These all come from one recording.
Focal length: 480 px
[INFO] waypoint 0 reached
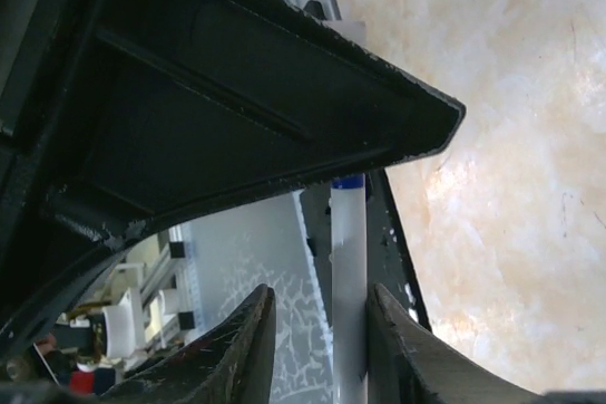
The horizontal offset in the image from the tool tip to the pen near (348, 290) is 0.007 m to the right.
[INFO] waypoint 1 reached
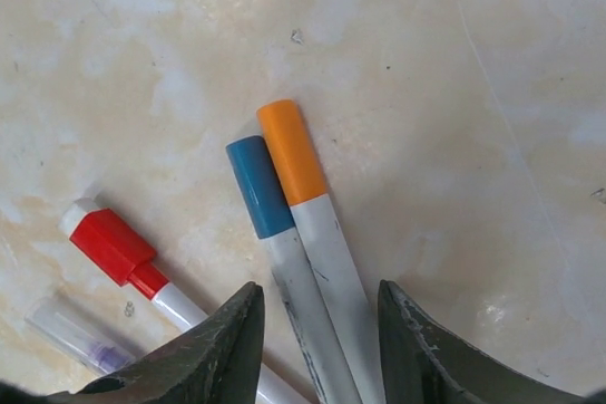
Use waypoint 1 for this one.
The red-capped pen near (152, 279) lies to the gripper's left.
